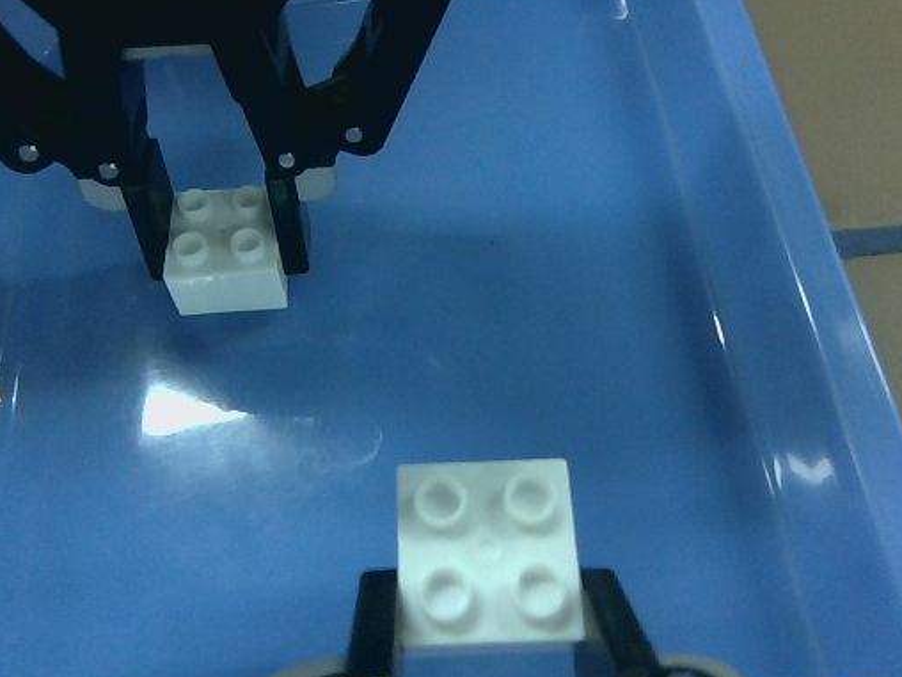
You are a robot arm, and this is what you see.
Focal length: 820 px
With the gripper opened to 1.4 cm, will the white block at (x=487, y=541) fit between the fingers? True or false?
False.
The white block at (x=487, y=541) is how far from the camera? Tell me briefly.
Estimated at 14.5 cm.
